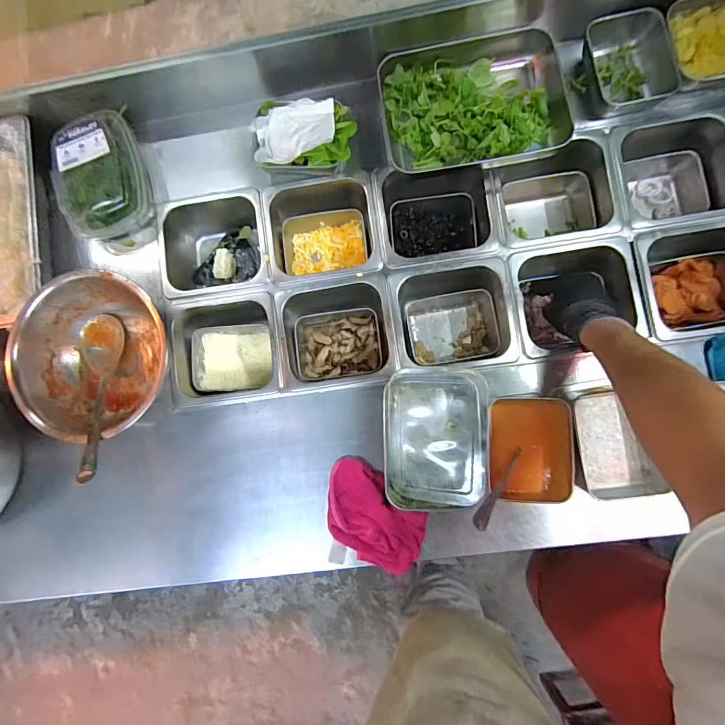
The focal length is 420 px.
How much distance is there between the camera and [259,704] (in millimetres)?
1332

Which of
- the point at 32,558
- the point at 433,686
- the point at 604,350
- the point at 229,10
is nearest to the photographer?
the point at 604,350

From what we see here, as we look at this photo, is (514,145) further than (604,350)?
Yes

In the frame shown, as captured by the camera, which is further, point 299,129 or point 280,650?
point 280,650

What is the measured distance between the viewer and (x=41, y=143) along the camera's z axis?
2.211 ft

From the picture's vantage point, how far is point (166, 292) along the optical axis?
0.66m

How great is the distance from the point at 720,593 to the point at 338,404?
17.77 inches

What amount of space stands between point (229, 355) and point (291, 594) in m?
1.02

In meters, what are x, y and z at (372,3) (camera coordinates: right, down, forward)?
(0.036, -1.303, 1.561)

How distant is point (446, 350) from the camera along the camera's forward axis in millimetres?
706

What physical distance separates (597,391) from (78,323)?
30.53 inches

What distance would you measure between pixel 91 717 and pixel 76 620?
33.3cm

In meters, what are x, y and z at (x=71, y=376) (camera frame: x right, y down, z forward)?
(-0.456, 0.023, 0.639)

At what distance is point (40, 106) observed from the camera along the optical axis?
0.67 metres

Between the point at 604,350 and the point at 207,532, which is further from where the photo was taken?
the point at 207,532

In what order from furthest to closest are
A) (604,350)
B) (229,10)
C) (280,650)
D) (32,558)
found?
(229,10) → (280,650) → (32,558) → (604,350)

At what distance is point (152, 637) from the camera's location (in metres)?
1.36

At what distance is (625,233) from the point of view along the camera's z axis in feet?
2.06

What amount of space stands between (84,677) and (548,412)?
69.18 inches

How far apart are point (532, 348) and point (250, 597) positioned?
1.26m

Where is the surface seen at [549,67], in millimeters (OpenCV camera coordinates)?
(265, -420, 617)

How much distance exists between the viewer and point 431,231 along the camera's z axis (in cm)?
71.7

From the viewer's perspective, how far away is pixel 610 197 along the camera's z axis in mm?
638
